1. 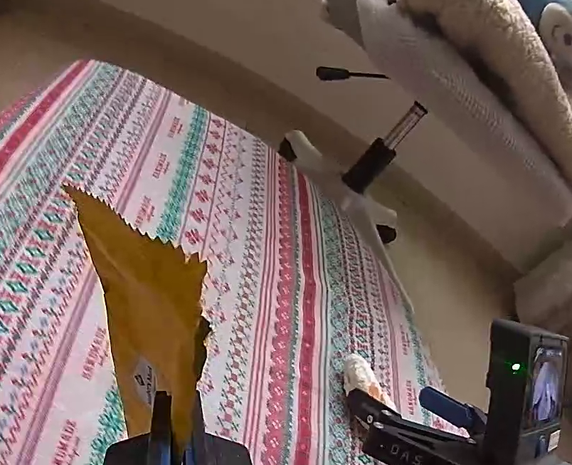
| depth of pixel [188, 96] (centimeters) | 109.2 |
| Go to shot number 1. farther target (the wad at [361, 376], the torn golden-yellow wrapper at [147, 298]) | wad |
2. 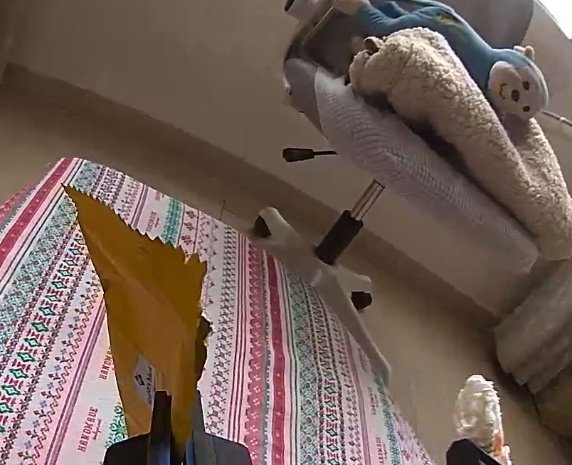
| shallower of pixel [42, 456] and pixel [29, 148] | pixel [42, 456] |
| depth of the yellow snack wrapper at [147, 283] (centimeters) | 9.3 |
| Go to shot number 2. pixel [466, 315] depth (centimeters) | 162.0 |
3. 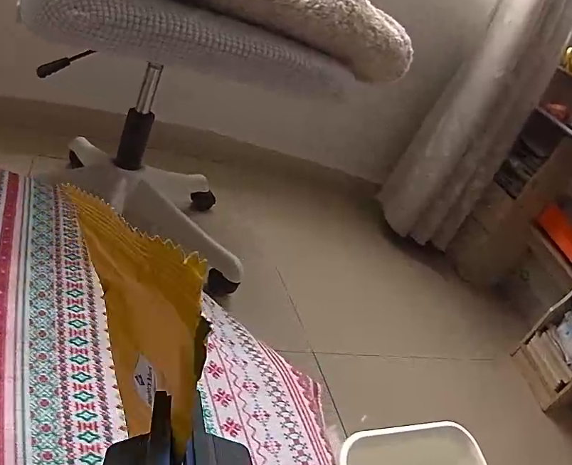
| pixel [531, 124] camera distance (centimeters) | 148.4 |
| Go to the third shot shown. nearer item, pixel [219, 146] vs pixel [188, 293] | pixel [188, 293] |
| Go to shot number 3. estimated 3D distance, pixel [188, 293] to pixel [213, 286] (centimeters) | 79.3 |
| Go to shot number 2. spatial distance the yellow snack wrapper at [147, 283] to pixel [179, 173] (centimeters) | 120.5 |
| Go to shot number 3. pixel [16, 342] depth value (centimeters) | 29.1 |
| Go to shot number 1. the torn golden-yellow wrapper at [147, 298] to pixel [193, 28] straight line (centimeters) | 121.9 |
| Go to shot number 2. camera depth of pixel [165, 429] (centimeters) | 8.5 |
